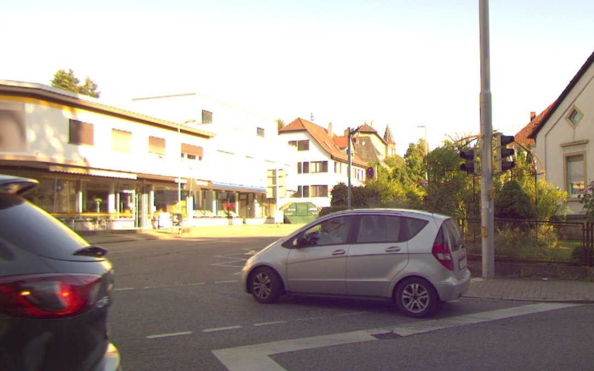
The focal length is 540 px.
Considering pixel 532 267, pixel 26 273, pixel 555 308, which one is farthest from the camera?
pixel 532 267

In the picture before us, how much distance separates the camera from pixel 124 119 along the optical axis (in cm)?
3518

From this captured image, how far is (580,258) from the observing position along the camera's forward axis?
11.4 meters

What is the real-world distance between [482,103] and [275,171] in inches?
1260

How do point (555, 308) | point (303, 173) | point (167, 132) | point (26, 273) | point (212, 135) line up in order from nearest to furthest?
point (26, 273) < point (555, 308) < point (167, 132) < point (212, 135) < point (303, 173)

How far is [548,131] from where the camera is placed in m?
26.2

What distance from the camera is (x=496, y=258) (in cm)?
1168

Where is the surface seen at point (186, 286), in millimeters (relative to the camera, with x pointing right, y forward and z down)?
(-2149, 10954, 1929)

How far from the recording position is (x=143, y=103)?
45.7 meters

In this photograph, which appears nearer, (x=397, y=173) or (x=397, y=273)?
(x=397, y=273)

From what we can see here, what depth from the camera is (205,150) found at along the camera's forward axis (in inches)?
1681

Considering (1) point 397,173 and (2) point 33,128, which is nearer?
(2) point 33,128

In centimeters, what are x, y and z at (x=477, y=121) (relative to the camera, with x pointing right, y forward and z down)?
(401, 1158, -137)

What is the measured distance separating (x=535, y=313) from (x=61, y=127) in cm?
2821

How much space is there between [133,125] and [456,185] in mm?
23862

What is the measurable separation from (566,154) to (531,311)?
64.6 feet

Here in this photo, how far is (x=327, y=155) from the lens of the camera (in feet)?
227

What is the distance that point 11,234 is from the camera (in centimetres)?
234

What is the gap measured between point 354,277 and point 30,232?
6.11m

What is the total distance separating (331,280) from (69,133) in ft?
86.9

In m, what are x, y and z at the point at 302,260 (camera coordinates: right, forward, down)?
(0.11, 8.52, 1.14)

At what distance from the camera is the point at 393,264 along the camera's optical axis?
790cm

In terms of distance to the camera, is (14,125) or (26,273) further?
(14,125)
